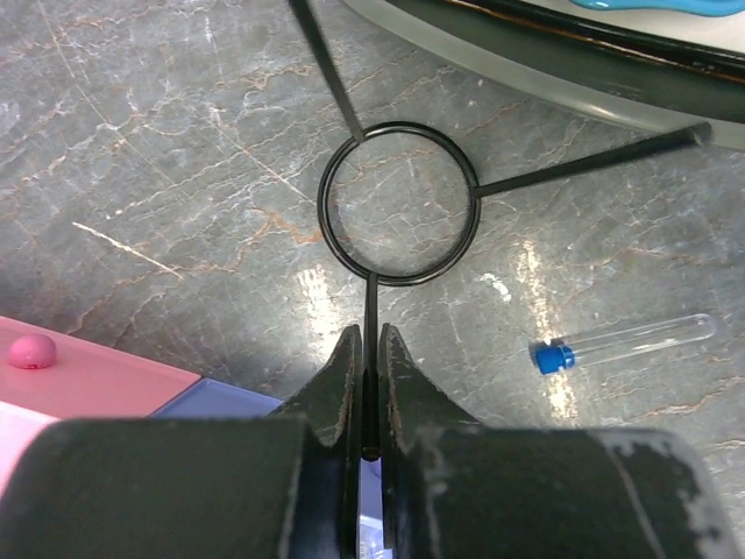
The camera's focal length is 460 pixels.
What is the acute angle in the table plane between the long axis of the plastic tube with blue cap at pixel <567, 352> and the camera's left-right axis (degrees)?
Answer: 12
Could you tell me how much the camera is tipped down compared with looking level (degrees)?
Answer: 81
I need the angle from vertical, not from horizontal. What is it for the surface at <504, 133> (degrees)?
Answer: 90
